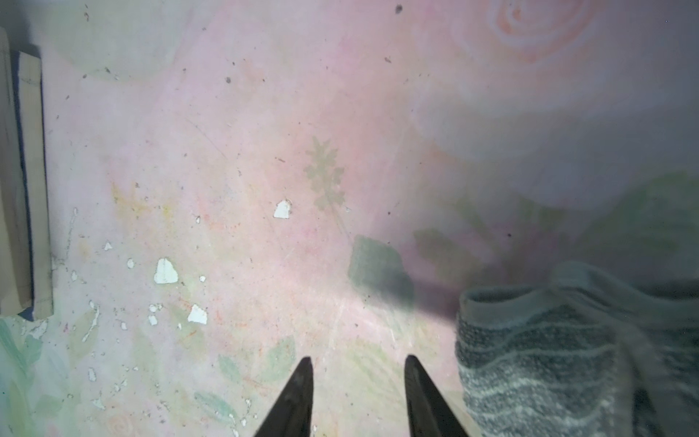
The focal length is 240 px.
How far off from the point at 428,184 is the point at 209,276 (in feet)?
0.465

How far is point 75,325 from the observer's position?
19.7 cm

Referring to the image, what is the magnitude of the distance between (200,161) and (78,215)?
119 mm

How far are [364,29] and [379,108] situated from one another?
0.114 feet

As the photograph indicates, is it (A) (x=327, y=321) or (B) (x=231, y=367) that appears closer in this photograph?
(A) (x=327, y=321)

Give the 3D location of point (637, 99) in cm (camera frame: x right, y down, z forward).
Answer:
(11.2, -4.4, 9.4)

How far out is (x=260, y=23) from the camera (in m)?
0.129

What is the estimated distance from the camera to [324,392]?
14.5 centimetres

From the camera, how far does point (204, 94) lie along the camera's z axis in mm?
143

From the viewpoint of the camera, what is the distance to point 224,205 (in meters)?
0.148

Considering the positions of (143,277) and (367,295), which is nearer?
(367,295)

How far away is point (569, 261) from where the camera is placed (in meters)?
0.106

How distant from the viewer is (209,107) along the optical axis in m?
0.143

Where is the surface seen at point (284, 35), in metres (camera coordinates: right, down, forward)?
(-0.033, -0.090, 0.127)

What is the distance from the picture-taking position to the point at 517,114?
105 millimetres

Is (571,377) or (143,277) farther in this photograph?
(143,277)

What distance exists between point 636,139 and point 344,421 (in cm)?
18.8

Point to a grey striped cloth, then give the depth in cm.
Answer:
(567, 359), 10.1 cm
